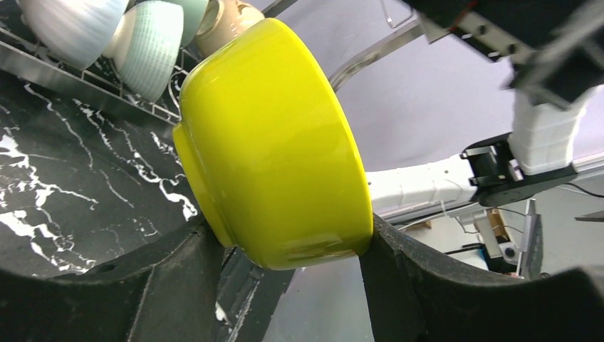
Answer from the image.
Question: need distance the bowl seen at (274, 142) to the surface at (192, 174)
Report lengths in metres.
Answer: 0.036 m

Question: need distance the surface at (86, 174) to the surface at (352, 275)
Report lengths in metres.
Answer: 0.631 m

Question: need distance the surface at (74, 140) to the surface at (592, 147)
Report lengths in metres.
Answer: 0.925 m

